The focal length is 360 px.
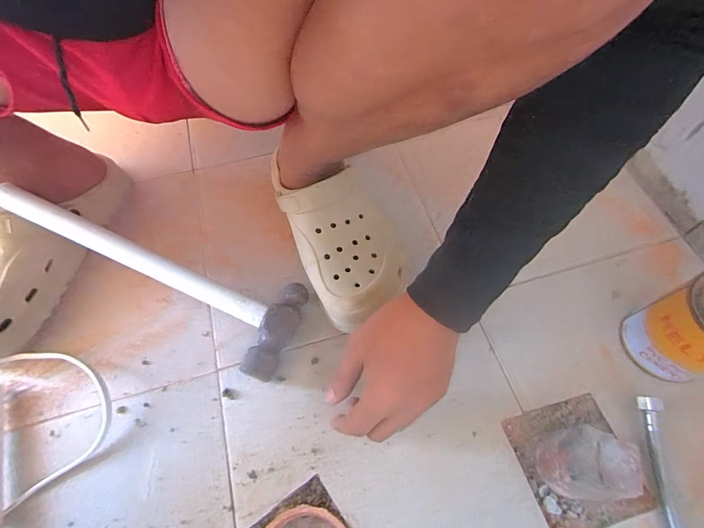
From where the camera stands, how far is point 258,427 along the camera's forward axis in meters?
0.358

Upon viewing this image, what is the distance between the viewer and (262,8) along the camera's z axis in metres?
0.179

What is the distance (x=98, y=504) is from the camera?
0.326 m

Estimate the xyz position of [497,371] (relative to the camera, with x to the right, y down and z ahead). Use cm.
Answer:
(15.3, 11.2, 37.9)

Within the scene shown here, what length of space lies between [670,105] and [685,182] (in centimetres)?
27.7

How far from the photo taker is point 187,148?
541 millimetres

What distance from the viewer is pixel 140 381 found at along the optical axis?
38.1 centimetres

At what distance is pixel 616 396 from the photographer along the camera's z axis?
0.348 meters

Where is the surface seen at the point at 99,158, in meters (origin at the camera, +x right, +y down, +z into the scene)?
(-0.329, -0.137, 0.472)

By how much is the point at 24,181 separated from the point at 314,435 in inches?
15.86

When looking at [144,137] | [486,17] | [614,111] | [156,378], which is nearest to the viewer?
[486,17]

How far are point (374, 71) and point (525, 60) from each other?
0.065 m

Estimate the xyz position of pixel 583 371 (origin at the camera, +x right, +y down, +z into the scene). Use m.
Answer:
(0.236, 0.109, 0.369)

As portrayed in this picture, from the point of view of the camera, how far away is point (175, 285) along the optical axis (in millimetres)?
384

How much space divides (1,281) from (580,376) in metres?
0.592

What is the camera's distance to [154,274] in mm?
382

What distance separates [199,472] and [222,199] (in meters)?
0.327

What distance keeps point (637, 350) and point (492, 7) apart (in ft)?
1.225

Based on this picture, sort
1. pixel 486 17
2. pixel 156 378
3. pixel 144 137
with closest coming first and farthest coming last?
1. pixel 486 17
2. pixel 156 378
3. pixel 144 137

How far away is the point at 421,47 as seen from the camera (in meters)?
0.149

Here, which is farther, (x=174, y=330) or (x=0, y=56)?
(x=174, y=330)

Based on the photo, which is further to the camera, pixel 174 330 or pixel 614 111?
pixel 174 330

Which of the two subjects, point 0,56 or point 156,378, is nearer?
point 0,56
